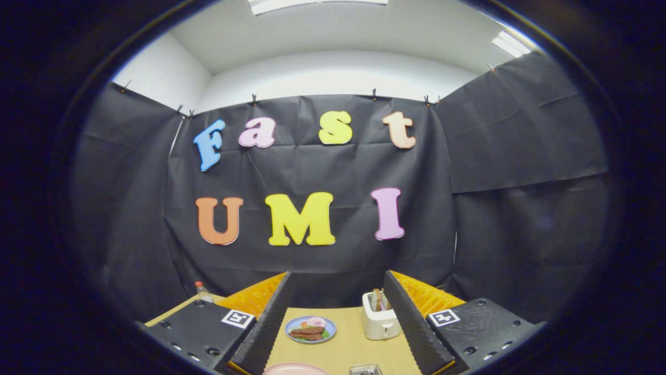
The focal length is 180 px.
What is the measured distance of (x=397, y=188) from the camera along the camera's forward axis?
2.546 feet

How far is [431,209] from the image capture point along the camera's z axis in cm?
77.8

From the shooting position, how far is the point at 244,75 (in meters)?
0.927

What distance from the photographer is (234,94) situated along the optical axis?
891mm

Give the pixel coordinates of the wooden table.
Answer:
[344,344]

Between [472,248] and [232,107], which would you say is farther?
[232,107]

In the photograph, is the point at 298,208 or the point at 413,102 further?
the point at 413,102

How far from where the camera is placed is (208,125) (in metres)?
0.782

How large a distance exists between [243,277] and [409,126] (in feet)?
3.922

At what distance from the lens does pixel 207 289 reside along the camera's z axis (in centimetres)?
62.4

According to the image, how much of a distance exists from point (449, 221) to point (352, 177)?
55.9 centimetres

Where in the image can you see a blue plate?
(310, 329)

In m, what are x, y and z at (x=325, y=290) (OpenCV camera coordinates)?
(-0.043, 0.534, 0.700)

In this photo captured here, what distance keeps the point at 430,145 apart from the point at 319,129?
574mm

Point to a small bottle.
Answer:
[203,291]

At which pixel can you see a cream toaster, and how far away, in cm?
[381,319], 35.1 cm

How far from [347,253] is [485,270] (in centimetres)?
68.1

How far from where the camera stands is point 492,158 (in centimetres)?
52.9

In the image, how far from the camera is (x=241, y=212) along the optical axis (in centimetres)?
73.5

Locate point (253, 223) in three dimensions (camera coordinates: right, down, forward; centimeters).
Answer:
(-35.4, 17.8, 73.0)

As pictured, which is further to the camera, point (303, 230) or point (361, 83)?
point (361, 83)
